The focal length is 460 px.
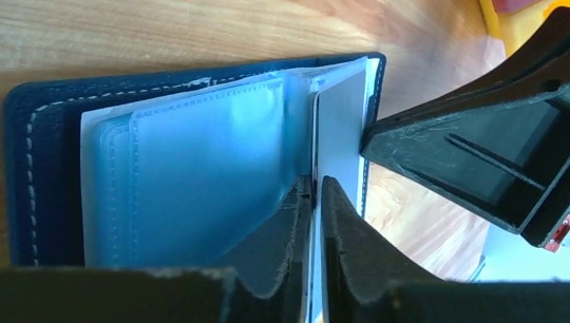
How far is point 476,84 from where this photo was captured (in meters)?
0.194

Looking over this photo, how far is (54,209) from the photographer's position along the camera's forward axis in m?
0.087

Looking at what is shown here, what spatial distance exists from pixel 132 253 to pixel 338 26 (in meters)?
0.109

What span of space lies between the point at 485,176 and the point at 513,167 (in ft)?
0.041

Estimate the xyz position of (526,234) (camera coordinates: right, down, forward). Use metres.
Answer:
(0.106, 0.032, 0.195)

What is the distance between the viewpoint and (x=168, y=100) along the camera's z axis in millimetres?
100

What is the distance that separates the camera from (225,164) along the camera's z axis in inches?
4.64

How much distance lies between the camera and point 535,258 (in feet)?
2.242

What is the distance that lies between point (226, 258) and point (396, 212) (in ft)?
0.714

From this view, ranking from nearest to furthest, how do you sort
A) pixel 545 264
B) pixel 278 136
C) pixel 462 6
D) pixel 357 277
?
pixel 357 277
pixel 278 136
pixel 462 6
pixel 545 264

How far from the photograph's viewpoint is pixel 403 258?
0.272ft

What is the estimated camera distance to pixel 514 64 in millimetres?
194

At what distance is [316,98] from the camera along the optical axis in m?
0.145

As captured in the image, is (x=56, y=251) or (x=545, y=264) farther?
(x=545, y=264)

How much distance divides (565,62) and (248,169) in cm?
14.3

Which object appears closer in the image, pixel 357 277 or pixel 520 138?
pixel 357 277

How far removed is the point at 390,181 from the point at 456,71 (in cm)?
10.9

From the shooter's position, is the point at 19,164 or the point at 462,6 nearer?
the point at 19,164

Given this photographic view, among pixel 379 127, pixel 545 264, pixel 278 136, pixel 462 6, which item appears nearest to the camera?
pixel 278 136

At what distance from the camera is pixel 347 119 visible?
17.4 centimetres

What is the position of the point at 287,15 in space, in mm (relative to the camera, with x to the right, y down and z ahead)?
(1, -45, 139)

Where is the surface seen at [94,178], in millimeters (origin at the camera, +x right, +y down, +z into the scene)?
(-35, 3, 88)

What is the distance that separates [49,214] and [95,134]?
17 mm
